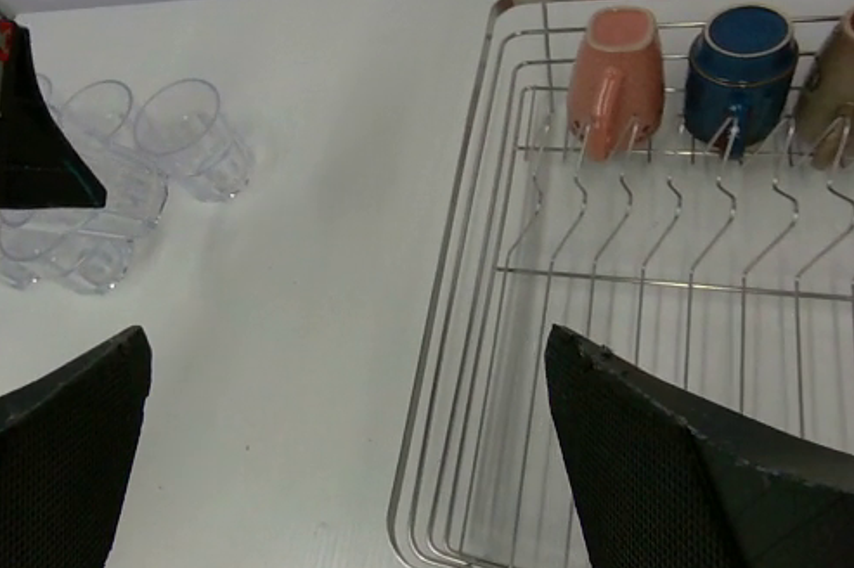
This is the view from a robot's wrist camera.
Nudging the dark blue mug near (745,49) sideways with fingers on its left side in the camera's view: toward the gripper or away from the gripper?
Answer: Away from the gripper.
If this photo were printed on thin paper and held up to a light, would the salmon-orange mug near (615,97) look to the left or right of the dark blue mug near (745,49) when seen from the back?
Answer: Right.
